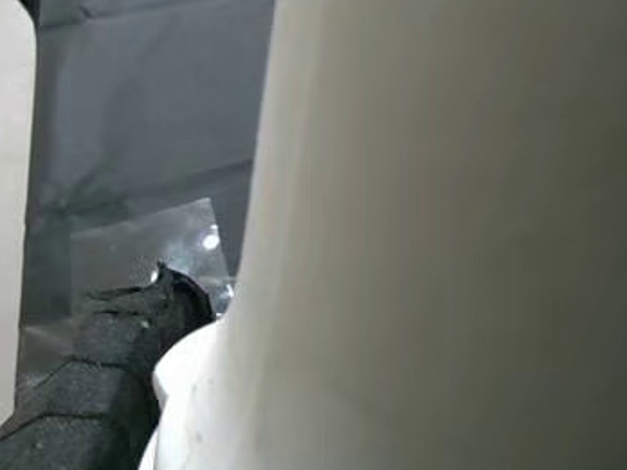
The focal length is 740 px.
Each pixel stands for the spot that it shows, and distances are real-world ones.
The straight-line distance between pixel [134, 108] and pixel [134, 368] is 29 centimeters.
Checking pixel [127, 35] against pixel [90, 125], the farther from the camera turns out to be pixel [127, 35].
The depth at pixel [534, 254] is 5 centimeters.
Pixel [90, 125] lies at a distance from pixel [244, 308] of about 30 centimeters.
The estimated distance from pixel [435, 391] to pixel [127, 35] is 40 centimeters.
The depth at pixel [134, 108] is 35 centimeters.
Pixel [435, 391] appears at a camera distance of 5 centimeters.
